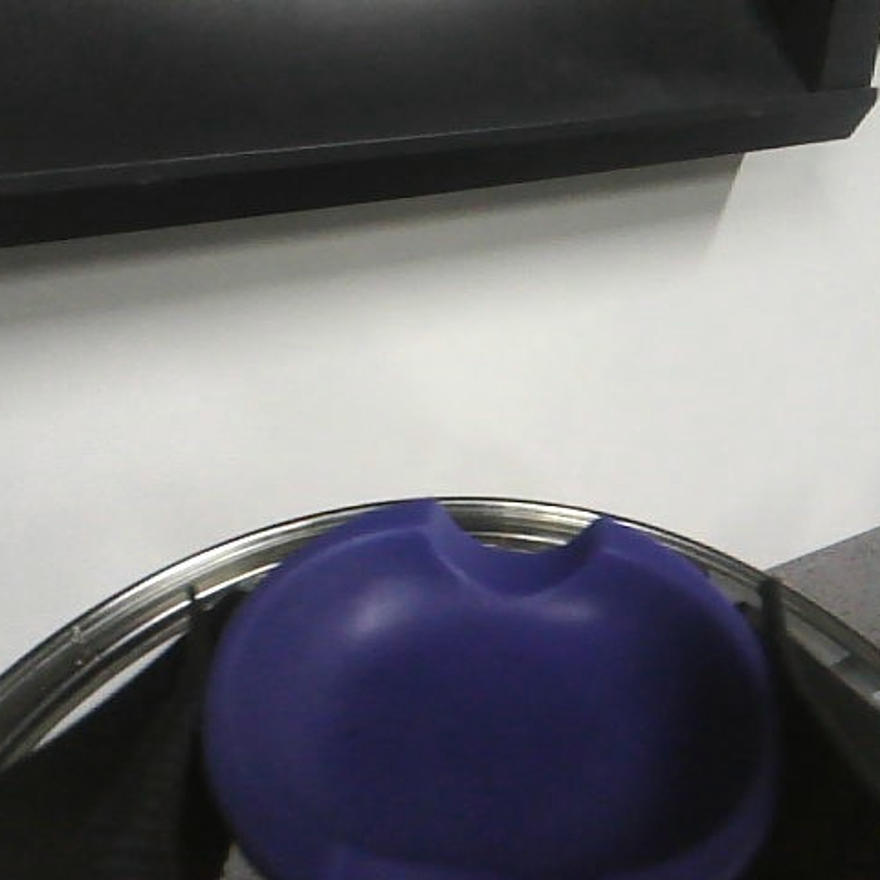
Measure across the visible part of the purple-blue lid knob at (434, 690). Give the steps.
Actual span ≈ 5.3 cm
Edges: (209, 690), (769, 690)
Span in pixels = 769 - 209 = 560 px
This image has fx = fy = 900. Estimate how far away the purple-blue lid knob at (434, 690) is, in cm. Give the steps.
Distance from the camera = focal length × actual span / span in pixels = 900 × 5.3 / 560 = 8.5 cm
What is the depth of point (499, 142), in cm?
34.4
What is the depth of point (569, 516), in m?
0.203
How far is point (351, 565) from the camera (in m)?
0.095
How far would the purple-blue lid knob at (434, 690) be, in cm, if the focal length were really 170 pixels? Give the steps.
Distance from the camera = focal length × actual span / span in pixels = 170 × 5.3 / 560 = 1.6 cm
